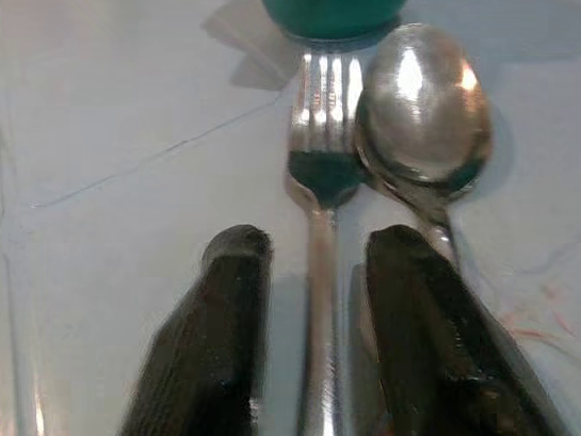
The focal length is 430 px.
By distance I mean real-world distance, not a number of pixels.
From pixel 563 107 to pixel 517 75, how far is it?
0.075 feet

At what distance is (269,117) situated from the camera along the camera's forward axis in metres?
0.150

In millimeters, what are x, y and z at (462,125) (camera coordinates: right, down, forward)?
(51, -28, 130)

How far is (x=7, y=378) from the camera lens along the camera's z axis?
0.306 feet

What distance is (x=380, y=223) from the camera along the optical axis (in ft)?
0.396

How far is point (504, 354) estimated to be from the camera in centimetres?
6.6

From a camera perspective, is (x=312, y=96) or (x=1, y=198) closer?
(x=1, y=198)

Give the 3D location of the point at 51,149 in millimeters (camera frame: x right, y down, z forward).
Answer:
(-82, -24, 146)

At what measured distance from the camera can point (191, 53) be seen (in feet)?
0.618

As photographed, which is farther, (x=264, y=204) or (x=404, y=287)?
(x=264, y=204)

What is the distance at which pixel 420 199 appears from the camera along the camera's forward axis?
0.406ft

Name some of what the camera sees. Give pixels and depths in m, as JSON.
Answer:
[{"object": "spoon", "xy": [426, 130], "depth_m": 0.129}, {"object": "fork", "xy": [320, 183], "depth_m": 0.130}]

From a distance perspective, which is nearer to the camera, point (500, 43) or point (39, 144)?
point (39, 144)

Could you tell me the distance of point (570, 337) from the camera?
0.092 metres

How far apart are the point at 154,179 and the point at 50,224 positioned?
3.2 centimetres

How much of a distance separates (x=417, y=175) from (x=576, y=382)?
0.208 ft

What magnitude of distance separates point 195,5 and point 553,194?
193mm

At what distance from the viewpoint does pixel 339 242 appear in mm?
119
